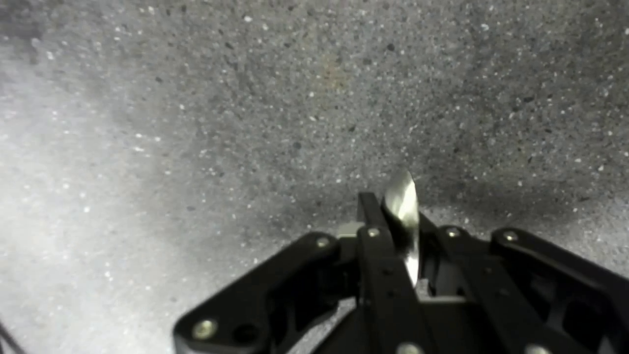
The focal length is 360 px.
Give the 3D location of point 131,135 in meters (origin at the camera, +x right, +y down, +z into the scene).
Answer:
(-0.107, -0.024, 0.207)

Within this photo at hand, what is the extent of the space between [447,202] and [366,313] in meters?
0.12

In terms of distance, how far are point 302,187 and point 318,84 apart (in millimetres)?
56

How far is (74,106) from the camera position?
20.7 cm

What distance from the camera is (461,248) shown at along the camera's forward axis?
4.67 inches

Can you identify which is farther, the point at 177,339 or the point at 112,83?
the point at 112,83

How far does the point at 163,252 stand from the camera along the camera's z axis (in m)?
0.23

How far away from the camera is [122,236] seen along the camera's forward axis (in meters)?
0.23

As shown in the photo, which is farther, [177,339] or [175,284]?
[175,284]

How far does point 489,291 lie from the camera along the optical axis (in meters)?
0.09

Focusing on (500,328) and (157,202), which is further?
(157,202)

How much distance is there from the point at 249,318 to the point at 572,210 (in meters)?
0.17

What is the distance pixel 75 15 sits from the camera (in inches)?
7.46

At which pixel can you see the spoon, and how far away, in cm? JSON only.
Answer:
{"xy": [404, 202], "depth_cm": 15.2}

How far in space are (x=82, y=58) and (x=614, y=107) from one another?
0.27 m

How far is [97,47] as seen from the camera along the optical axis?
0.634 feet

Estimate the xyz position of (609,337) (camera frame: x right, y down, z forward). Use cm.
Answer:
(7.5, 4.1, 9.2)

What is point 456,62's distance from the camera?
0.548ft
